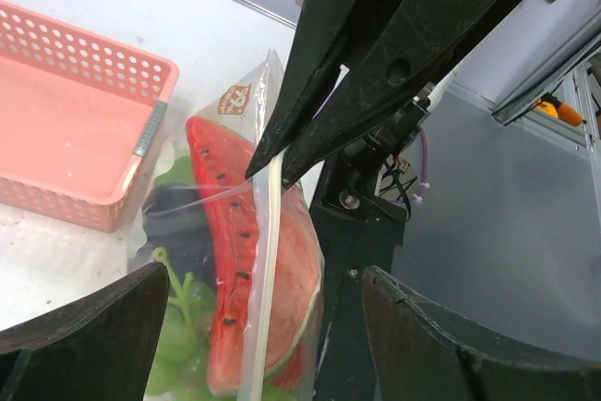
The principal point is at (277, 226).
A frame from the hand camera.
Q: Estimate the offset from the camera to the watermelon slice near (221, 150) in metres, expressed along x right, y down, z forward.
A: [-0.028, -0.039, 0.202]
